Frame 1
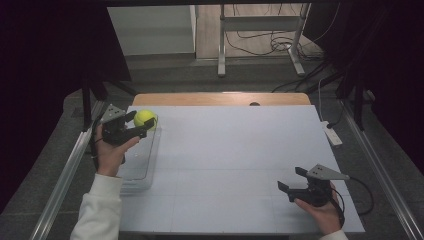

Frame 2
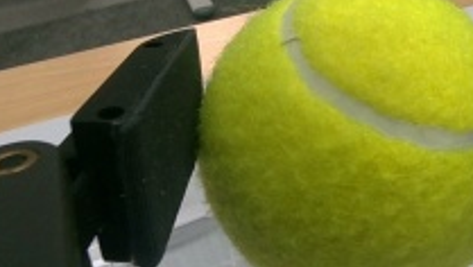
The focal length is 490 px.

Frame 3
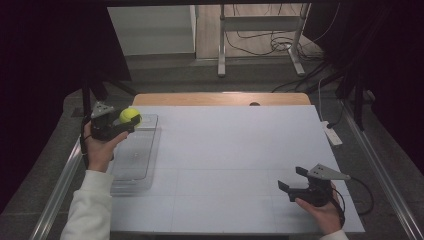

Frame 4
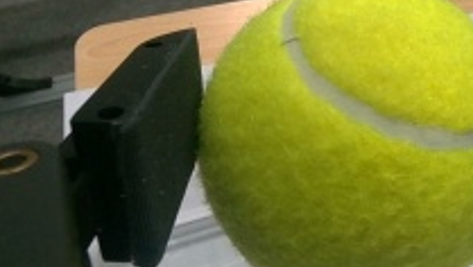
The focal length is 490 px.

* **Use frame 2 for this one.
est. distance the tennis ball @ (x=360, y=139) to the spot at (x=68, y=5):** 1.812m
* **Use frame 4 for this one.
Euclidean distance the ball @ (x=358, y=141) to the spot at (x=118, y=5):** 1.630m
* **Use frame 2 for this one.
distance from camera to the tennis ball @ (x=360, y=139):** 0.064m
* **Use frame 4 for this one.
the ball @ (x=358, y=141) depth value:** 0.064m
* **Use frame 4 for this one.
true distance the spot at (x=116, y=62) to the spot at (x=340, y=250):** 0.365m
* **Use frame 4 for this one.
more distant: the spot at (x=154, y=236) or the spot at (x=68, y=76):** the spot at (x=68, y=76)
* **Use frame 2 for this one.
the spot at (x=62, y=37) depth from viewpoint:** 1.619m
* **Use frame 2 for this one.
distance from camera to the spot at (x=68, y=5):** 1.733m
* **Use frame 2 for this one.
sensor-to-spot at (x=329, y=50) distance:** 0.068m
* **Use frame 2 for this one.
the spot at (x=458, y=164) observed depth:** 0.065m
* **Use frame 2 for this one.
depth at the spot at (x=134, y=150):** 0.076m
